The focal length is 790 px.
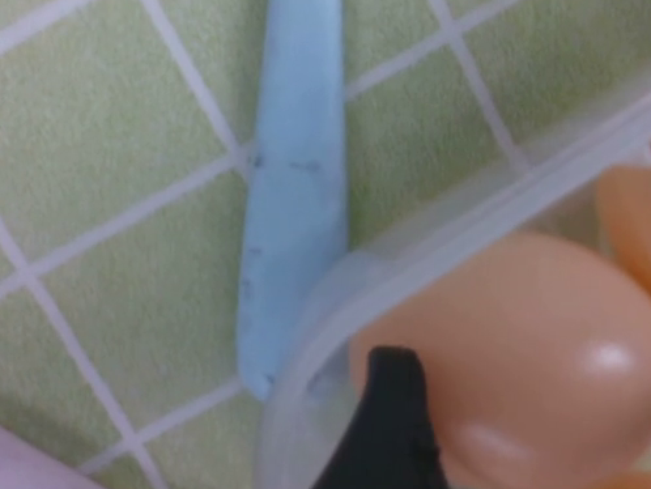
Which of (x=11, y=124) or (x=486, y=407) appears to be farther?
(x=11, y=124)

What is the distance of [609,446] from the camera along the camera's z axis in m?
0.124

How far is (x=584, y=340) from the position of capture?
0.405 feet

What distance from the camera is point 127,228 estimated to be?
0.175 m

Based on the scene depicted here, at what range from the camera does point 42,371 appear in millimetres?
179

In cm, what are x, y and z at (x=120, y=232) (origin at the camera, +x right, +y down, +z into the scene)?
(-4.5, -0.3, 17.6)

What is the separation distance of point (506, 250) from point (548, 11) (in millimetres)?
63

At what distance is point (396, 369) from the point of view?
0.108 m

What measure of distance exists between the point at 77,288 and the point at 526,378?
0.335 feet

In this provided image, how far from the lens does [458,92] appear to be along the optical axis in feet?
0.553

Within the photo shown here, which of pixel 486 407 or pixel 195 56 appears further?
pixel 195 56

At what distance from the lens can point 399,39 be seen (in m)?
0.168

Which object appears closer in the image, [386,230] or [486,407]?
[486,407]

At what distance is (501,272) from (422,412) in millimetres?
40

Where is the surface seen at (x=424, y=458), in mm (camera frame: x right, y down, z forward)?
(10, 22, 84)

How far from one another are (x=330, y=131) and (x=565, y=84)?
5.1 centimetres

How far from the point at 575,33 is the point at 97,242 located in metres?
0.112

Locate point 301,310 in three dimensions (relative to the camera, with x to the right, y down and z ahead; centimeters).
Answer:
(-0.5, 1.4, 16.5)

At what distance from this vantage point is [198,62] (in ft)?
0.561

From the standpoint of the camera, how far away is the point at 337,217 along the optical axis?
164 mm
